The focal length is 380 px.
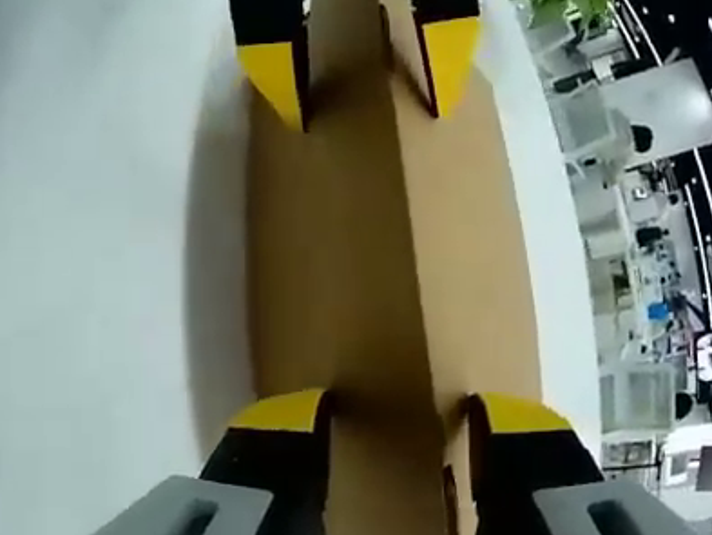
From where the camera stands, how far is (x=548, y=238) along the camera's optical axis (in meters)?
0.596

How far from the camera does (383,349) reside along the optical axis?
0.121 m

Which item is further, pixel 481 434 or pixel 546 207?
pixel 546 207

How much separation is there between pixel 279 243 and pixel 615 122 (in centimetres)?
256.7

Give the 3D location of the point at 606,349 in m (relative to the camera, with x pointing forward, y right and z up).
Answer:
(2.169, 1.677, -0.606)

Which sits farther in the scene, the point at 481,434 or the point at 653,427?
the point at 653,427

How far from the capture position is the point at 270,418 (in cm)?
9.5

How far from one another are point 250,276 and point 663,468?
3190 millimetres

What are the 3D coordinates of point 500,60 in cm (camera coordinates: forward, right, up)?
(63.5, 28.3, 40.4)

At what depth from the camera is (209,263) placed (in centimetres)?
18.6

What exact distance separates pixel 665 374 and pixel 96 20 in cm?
238.8

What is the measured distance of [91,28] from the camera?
13.8 cm

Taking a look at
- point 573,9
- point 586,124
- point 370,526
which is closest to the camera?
point 370,526

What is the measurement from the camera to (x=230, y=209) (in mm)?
199

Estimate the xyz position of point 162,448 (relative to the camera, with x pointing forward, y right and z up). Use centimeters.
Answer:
(14.9, -9.2, -8.7)

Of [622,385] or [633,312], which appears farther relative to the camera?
[633,312]

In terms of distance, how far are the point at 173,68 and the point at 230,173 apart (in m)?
0.072

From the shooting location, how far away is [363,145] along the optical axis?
0.133 metres

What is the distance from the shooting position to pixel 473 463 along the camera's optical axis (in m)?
0.098

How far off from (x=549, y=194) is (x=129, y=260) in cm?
71.7

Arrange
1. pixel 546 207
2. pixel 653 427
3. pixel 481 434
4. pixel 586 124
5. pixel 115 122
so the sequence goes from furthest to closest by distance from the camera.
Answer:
pixel 586 124 → pixel 653 427 → pixel 546 207 → pixel 115 122 → pixel 481 434

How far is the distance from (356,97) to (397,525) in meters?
0.159

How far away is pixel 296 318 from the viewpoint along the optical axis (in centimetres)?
15.3
